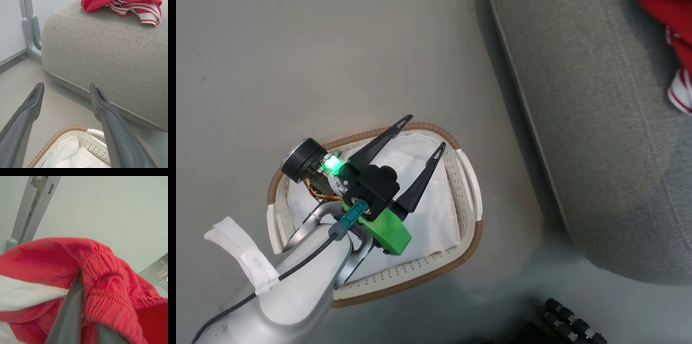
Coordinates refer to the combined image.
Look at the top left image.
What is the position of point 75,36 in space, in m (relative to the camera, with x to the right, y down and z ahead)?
(-0.025, -0.133, 0.321)

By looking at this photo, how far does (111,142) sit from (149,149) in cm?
43.3

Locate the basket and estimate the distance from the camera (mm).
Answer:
[59, 136], 260 mm

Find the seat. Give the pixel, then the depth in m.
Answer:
[135,69], 0.303 m

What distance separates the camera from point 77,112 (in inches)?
17.79

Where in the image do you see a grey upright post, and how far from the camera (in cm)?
(31, 30), 56.4 cm

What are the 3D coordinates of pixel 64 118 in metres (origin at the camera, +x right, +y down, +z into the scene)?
(-0.072, 0.129, 0.422)

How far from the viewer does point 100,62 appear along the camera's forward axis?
325 mm

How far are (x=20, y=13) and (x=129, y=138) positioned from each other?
61.2 centimetres

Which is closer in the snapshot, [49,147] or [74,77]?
[49,147]

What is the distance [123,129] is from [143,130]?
0.458 m

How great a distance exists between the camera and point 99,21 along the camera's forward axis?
30.8 cm

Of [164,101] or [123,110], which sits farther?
[123,110]

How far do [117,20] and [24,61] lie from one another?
20.06 inches

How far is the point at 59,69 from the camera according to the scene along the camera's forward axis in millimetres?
399

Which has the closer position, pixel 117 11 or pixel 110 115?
pixel 110 115

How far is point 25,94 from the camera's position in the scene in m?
0.454

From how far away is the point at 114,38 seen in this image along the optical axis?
0.975ft

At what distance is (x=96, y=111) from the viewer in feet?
0.314

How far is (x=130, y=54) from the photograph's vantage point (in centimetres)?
29.5
